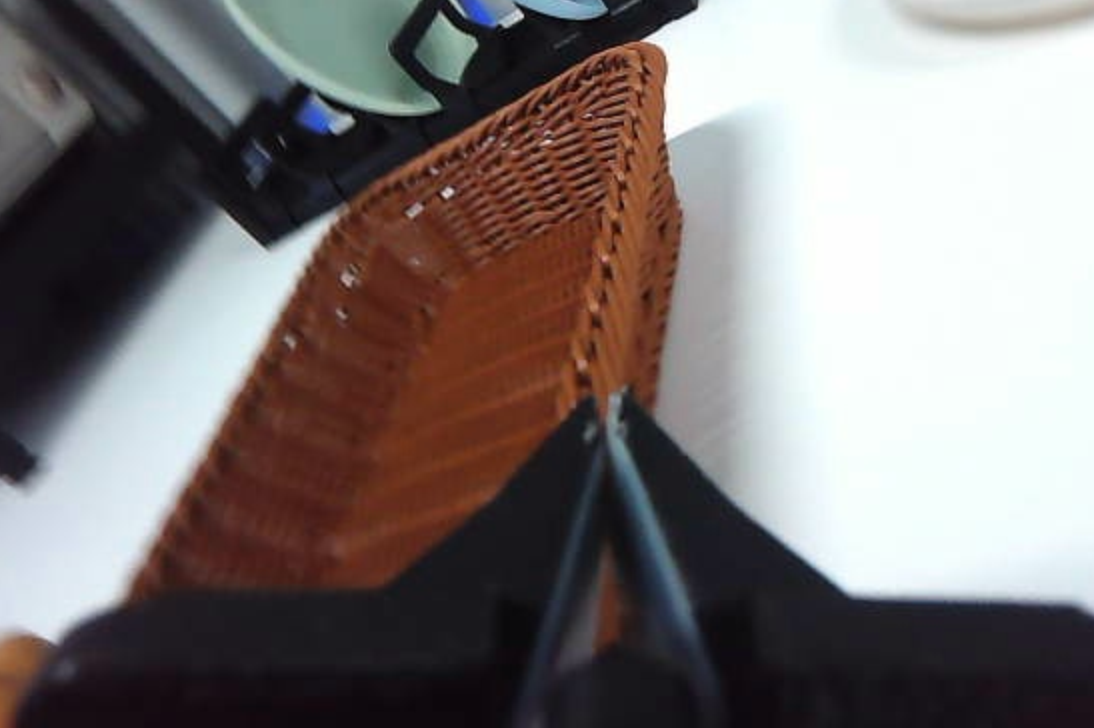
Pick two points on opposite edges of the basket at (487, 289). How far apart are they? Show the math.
Actual size ≈ 21.4 cm
Edges: (162, 529), (671, 186)
Size in pixels = √((671 - 162)² + (529 - 186)²) = 614 px
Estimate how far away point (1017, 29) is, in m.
0.339
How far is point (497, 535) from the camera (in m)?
0.088
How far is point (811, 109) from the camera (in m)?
0.387
